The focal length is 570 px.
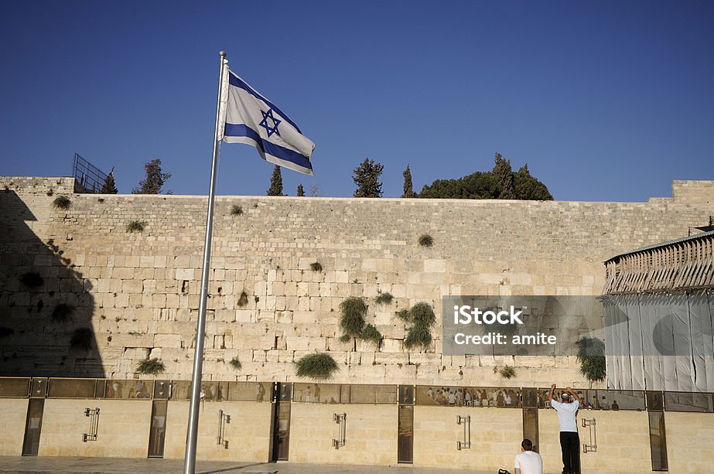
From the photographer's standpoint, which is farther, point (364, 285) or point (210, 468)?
point (364, 285)

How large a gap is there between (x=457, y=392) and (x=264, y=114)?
573 centimetres

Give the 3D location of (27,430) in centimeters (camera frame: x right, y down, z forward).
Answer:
(-533, 313, 928)

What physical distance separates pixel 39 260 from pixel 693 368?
18173 mm

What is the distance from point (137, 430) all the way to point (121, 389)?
0.71 m

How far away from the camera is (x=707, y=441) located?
8.32 metres

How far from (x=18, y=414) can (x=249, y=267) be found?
27.7 ft

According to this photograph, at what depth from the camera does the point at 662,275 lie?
13.3m

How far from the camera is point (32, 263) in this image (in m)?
17.4

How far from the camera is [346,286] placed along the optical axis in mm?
16988

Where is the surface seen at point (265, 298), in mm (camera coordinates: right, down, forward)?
(-2711, 1817, 16943)

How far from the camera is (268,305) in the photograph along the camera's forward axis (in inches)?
665

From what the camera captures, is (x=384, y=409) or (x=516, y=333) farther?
(x=516, y=333)

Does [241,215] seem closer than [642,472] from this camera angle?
No

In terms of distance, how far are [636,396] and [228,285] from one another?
38.6 feet

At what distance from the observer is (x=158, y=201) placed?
17.8 metres

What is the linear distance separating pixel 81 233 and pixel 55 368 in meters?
4.08

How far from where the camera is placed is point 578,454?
27.1 ft

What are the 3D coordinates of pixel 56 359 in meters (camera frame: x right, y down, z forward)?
(-8.74, 3.55, 16.65)

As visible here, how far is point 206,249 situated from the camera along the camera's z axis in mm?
8846

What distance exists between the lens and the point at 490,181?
3025 cm
